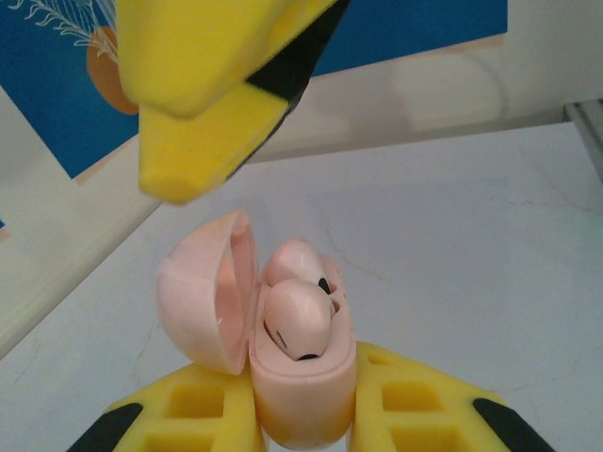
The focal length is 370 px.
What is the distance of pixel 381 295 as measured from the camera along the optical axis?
0.377m

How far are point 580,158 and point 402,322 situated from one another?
32.3 centimetres

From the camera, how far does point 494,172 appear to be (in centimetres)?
48.3

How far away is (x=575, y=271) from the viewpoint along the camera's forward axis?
0.327 meters

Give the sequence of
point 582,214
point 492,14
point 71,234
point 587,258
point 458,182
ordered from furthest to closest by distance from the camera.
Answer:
point 71,234 → point 492,14 → point 458,182 → point 582,214 → point 587,258

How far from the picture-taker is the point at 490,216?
1.376 ft

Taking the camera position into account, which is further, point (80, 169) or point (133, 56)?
point (80, 169)

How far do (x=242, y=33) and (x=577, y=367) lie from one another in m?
0.320

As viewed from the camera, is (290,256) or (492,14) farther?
(492,14)

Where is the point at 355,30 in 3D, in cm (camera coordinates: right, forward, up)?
(8.8, 60.4, 32.0)

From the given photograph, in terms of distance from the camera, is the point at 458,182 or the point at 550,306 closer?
the point at 550,306

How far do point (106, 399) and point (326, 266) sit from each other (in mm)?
395

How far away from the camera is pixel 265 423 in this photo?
0.068 metres

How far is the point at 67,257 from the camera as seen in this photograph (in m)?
0.604

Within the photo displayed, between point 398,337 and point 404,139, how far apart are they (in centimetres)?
45.3

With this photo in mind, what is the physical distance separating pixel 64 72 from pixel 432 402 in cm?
76.0

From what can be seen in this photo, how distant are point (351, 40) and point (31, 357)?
661 mm

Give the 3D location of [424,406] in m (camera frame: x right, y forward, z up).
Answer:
(0.022, 0.067, -0.033)

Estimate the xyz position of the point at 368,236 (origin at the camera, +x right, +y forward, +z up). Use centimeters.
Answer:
(8.3, 45.9, -1.4)

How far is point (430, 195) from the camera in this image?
48.8 cm

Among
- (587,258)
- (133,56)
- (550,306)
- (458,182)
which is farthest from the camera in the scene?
(458,182)

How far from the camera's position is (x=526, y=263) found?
0.351 m

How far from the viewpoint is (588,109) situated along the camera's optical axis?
1.755ft
